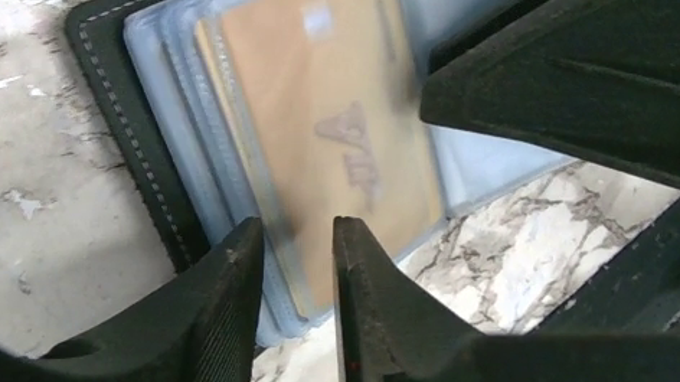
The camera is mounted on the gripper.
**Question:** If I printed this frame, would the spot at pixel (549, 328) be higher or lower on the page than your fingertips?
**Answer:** Lower

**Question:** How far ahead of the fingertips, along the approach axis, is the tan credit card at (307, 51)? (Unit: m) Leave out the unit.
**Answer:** 0.04

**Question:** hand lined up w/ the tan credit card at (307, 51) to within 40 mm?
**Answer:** Yes

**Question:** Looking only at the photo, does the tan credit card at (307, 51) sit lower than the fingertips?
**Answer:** No

